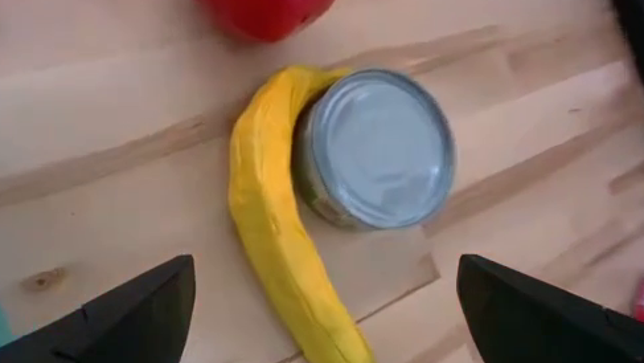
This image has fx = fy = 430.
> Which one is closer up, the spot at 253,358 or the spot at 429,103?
the spot at 253,358
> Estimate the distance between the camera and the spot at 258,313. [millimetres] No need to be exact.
214 millimetres
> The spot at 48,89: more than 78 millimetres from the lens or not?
yep
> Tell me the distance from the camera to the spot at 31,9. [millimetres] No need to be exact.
190 millimetres
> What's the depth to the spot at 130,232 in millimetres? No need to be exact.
193 millimetres
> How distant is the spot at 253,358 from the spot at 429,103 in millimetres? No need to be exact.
164 millimetres
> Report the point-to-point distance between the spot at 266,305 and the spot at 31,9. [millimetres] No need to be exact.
180 millimetres
